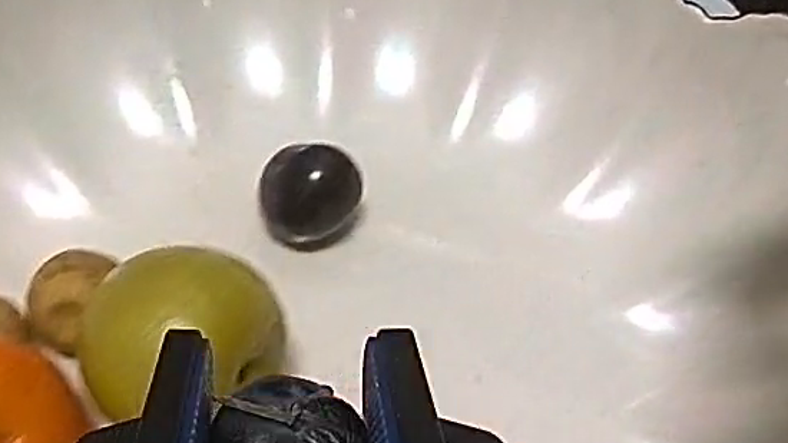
**Would swinging the camera right bring the white scalloped bowl at x=585, y=19 closer to the middle of the image?**
Yes.

**Is the pixel column number of the white scalloped bowl at x=585, y=19 lower than that of the image's centre column?**
No.

